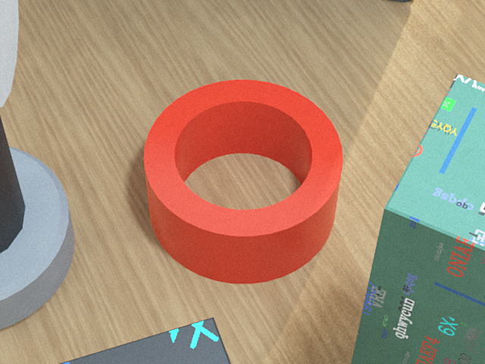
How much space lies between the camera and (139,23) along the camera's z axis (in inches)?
27.00

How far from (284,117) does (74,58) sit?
0.165 metres

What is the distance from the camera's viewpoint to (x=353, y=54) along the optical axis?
0.671m

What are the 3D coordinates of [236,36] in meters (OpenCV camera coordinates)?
(-0.004, -0.098, 0.680)

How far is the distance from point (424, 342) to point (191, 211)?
0.181 metres

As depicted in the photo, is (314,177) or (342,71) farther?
(342,71)

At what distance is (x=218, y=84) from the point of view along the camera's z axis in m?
0.589

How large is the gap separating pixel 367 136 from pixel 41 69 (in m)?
0.215

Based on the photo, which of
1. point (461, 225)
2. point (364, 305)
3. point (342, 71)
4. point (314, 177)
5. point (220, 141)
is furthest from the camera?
point (342, 71)

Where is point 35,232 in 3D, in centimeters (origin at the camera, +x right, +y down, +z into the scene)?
(-11.0, 2.7, 54.2)

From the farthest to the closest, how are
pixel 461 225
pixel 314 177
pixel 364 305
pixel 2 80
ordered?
pixel 314 177
pixel 2 80
pixel 364 305
pixel 461 225

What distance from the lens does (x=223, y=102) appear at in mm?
581

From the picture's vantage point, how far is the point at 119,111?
639mm

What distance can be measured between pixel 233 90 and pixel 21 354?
189 mm

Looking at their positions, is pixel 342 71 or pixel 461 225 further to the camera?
pixel 342 71

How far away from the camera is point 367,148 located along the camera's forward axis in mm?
624

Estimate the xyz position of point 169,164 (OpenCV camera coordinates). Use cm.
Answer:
(-4.0, -0.9, 55.4)

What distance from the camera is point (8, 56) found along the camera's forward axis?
446 millimetres

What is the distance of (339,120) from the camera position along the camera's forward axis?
0.637 meters

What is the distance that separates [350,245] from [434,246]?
240 mm

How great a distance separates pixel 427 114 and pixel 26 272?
0.890ft

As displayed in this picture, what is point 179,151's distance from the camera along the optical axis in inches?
22.66

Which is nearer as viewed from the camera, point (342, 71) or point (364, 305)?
point (364, 305)
